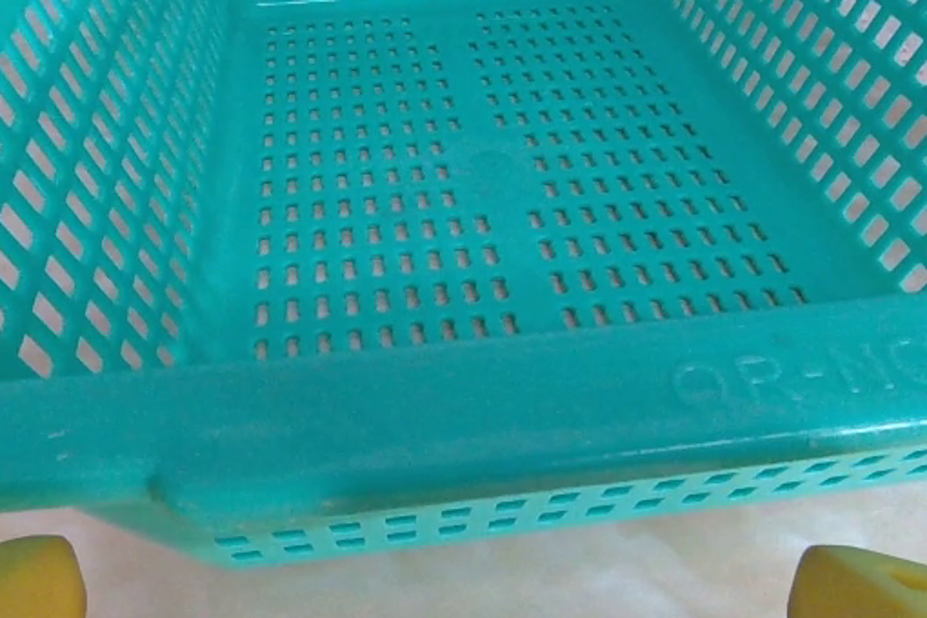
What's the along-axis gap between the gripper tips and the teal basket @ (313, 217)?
0.163 meters
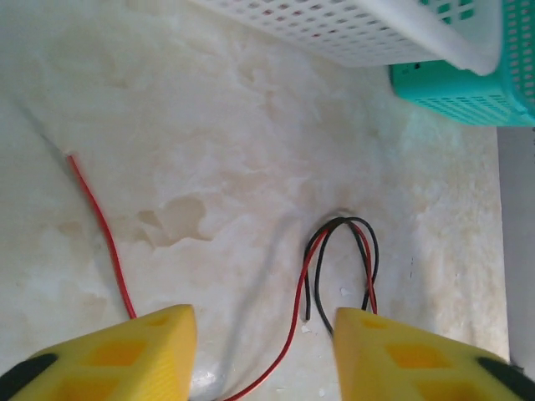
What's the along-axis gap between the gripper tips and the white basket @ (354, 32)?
0.150 meters
